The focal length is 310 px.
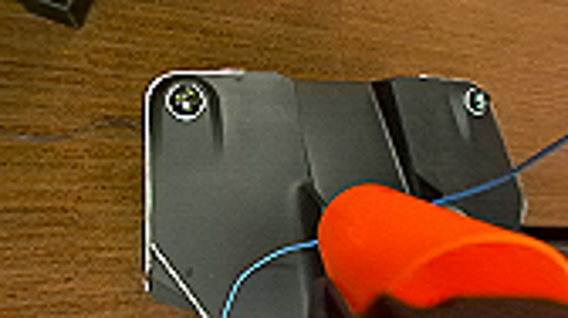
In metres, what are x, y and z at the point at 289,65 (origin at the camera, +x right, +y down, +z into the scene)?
(0.011, -0.198, 0.653)

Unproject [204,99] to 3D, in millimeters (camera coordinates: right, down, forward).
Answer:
(-117, -87, 452)

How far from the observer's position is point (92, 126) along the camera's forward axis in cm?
60.6

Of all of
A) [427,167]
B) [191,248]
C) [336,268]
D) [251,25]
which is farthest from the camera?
[251,25]

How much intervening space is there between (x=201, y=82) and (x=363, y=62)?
39.8cm

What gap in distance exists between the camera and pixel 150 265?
0.368m

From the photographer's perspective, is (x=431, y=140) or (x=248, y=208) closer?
(x=248, y=208)

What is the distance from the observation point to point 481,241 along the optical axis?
0.391 ft

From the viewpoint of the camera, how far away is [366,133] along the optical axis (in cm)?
56.6

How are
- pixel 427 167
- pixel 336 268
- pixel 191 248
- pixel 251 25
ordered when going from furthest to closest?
pixel 251 25 → pixel 427 167 → pixel 191 248 → pixel 336 268

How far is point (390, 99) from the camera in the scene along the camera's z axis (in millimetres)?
573

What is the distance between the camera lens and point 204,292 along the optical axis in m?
0.378

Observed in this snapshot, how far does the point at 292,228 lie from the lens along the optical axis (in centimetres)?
42.8

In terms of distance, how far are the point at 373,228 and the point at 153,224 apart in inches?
12.89

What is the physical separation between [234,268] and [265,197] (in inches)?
4.03

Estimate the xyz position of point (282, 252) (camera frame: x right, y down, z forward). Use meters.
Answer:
(-0.002, 0.124, 0.408)

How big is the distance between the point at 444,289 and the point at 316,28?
2.324ft

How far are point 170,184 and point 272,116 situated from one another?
0.591ft

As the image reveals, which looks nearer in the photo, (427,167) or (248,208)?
(248,208)

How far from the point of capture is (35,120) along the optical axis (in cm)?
57.2

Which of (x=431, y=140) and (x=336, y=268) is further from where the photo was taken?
(x=431, y=140)

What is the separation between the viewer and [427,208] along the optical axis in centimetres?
14.5

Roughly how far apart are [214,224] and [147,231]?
83 millimetres
